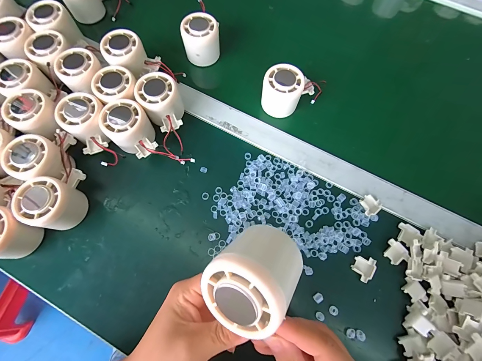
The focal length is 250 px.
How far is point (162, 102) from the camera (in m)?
0.32
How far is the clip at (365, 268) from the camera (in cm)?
30.4
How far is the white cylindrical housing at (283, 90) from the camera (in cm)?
35.6
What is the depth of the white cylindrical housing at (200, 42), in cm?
38.5
